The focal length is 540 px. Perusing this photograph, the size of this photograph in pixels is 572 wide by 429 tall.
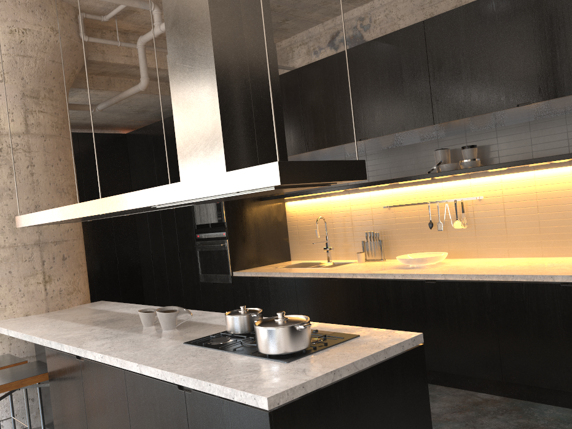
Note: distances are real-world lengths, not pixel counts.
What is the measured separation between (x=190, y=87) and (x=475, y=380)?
3.27 meters

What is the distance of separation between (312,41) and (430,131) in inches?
98.2

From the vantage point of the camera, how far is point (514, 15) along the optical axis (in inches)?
153

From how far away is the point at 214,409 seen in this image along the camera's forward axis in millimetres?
2152

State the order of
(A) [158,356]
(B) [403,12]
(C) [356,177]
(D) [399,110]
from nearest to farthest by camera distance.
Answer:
(C) [356,177]
(A) [158,356]
(D) [399,110]
(B) [403,12]

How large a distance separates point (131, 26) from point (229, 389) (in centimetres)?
461

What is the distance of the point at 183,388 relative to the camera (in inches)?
92.0

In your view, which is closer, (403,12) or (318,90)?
(318,90)

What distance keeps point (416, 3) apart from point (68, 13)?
133 inches

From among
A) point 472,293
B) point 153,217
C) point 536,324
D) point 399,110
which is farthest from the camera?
point 153,217

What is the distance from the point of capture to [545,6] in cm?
374

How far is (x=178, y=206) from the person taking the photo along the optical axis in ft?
11.4

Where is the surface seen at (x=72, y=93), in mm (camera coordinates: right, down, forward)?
(-2368, -1343, 6053)

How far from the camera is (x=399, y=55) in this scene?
15.1 feet

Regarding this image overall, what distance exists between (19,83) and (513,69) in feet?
13.1

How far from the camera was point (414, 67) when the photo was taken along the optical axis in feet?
14.8

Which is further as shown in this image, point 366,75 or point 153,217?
point 153,217

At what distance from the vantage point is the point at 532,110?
419 centimetres

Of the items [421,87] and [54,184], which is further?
[54,184]

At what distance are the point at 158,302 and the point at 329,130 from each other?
4.02m

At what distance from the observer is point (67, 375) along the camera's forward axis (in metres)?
3.24

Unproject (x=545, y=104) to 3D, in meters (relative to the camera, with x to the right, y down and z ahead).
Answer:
(1.88, -0.80, 3.95)

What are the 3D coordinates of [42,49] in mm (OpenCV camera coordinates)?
(-2098, -1418, 4706)
